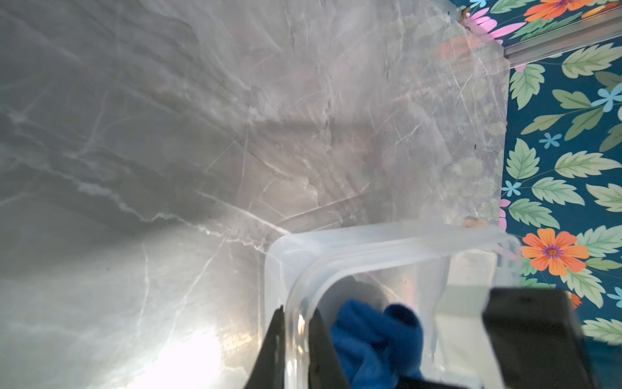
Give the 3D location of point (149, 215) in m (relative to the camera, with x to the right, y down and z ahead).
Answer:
(-0.076, 0.009, 0.109)

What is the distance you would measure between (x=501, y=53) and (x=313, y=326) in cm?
56.5

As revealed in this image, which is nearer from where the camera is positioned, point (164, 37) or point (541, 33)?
point (164, 37)

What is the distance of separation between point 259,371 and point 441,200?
298 millimetres

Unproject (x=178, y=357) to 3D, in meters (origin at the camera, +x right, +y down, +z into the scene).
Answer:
(-0.068, 0.085, 0.121)

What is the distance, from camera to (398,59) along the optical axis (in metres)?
0.21

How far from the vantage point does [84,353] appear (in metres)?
0.10

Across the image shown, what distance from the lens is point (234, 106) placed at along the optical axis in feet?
0.42

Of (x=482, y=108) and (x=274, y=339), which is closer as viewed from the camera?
(x=274, y=339)

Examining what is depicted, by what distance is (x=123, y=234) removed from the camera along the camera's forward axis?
104 millimetres

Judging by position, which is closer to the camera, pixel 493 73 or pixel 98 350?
pixel 98 350

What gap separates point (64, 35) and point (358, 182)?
0.615ft

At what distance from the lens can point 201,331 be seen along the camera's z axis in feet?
0.42

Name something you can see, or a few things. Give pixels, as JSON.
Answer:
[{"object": "bunched blue cloth", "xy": [376, 336]}]

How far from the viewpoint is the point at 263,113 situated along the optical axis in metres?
0.14

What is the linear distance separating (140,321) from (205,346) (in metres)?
0.04

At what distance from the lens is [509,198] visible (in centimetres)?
48.0

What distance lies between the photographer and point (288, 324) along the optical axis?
91 millimetres
